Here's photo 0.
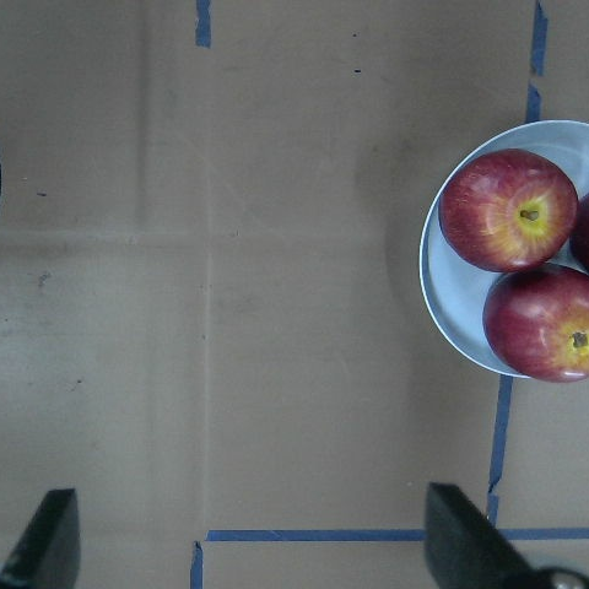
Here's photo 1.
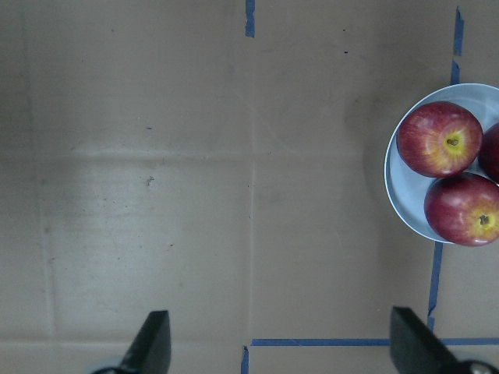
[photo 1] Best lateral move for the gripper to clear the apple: left.
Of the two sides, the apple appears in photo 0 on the right.
